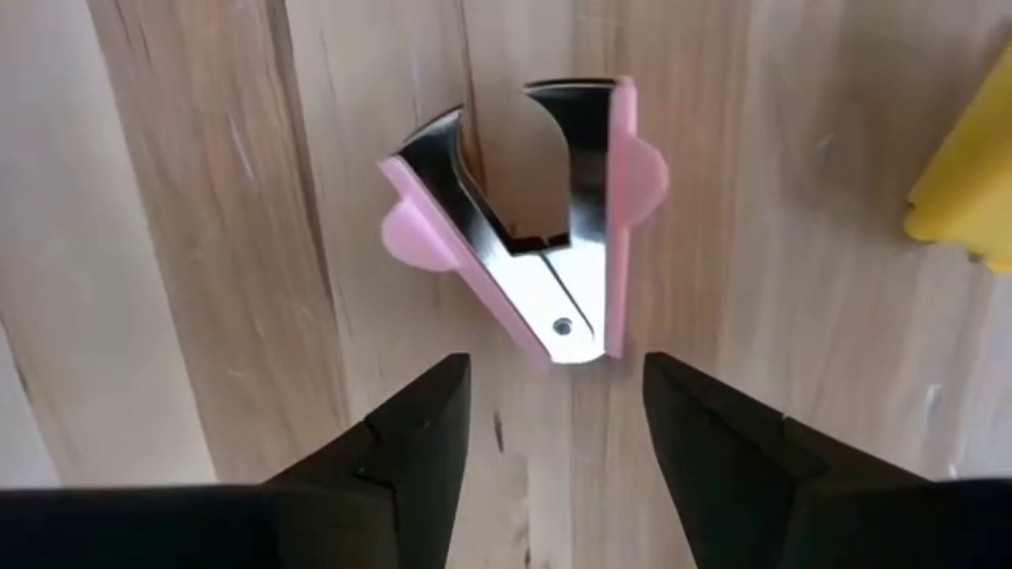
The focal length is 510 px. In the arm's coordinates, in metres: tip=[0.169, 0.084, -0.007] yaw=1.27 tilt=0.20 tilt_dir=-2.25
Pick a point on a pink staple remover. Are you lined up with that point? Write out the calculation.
Pink staple remover: at (571, 290)
Where the gripper would land: (569, 356)
Offset right in the picture ≈ 0.001 m
Offset up in the picture ≈ 0.020 m
Picture right, in the arm's axes = (cos(yaw), sin(yaw)) = (cos(1.27), sin(1.27)) = (0.296, 0.955)
Picture up, in the arm's axes = (-sin(yaw), cos(yaw)) = (-0.955, 0.296)
Move = offset right * picture right + offset up * picture up = 0.001 * (0.296, 0.955) + 0.020 * (-0.955, 0.296) = (-0.019, 0.007) m
New position = tip + move = (0.169, 0.084) + (-0.019, 0.007) = (0.150, 0.091) m
Distance to move = sqrt((-0.019)^2 + 0.007^2) = 0.02025 m
Lined up (within 0.02 m)? 0.02025 >= 0.02, so no
